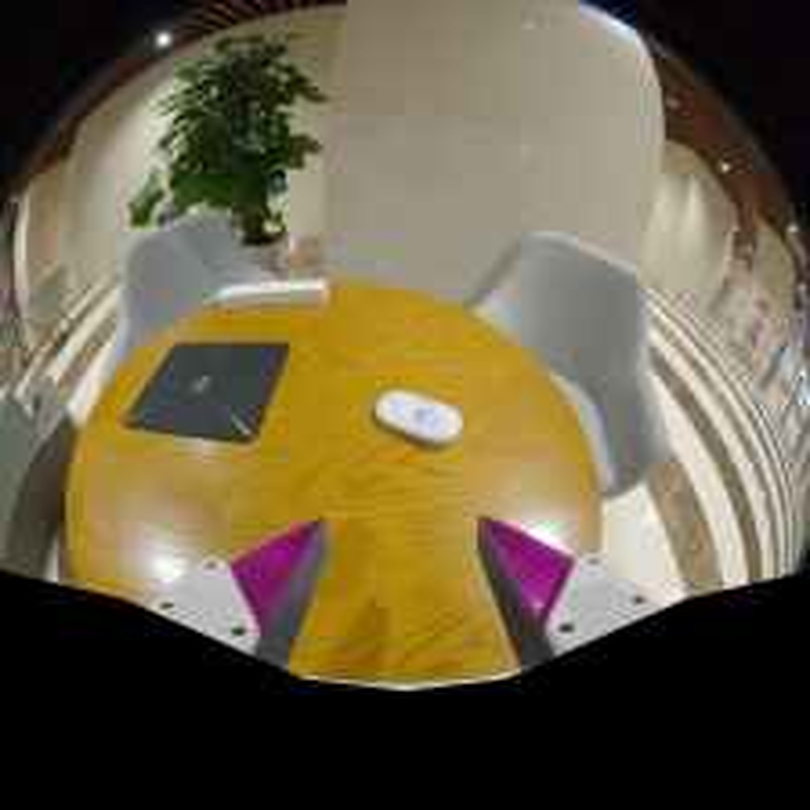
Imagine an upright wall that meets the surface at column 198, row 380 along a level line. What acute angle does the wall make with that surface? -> approx. 90°
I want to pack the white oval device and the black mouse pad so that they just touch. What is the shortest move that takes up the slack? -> approx. 15 cm
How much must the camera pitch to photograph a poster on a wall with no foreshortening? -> approx. 46°
